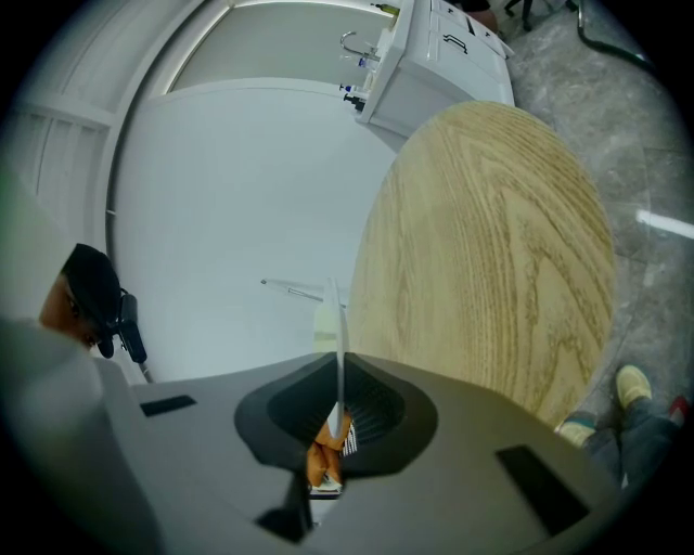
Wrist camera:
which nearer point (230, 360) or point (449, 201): Point (449, 201).
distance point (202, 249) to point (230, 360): 85.5 cm.
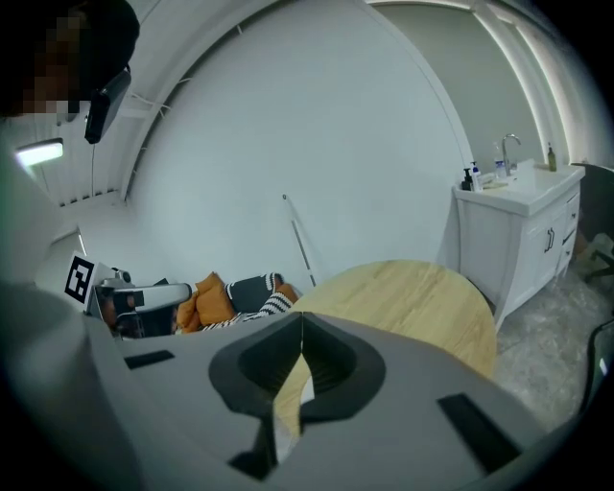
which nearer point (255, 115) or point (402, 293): Point (402, 293).
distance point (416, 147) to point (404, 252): 65.0 cm.
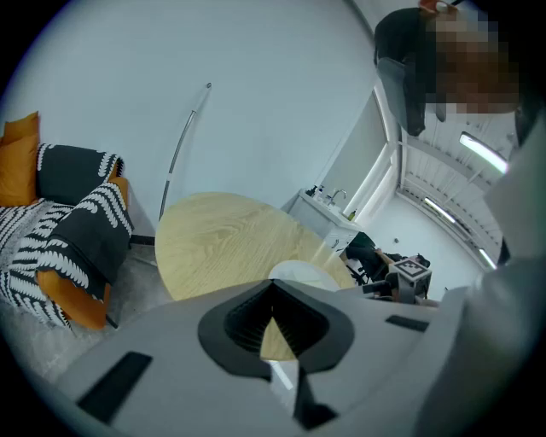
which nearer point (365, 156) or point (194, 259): Point (194, 259).
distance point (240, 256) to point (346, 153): 172.0 cm.
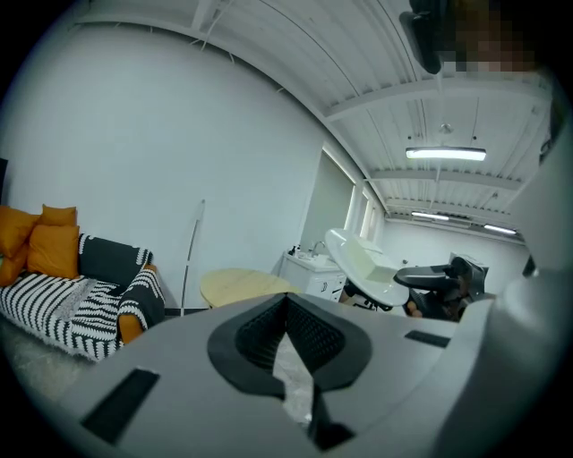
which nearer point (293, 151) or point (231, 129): Point (231, 129).
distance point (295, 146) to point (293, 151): 8.6 cm.
